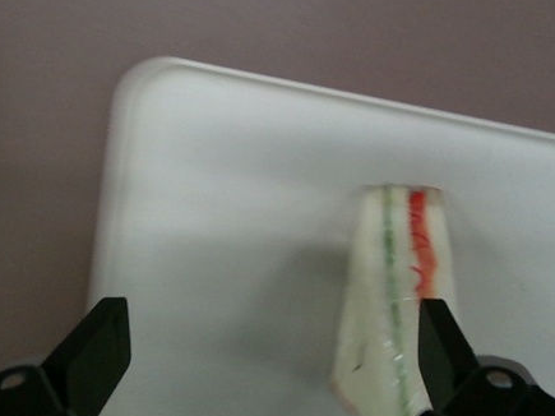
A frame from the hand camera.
Question: In this wrist-cam shot, is the small triangular wrapped sandwich @ (394, 312) on the left or the right side of the fingers?
Answer: right

Question: My camera shows the small triangular wrapped sandwich @ (394, 312); should I move up or down in this frame to point straight at it?
Answer: down

Question: I'd like the distance from the camera to the small triangular wrapped sandwich @ (394, 312). Measure in inches.
Answer: 10

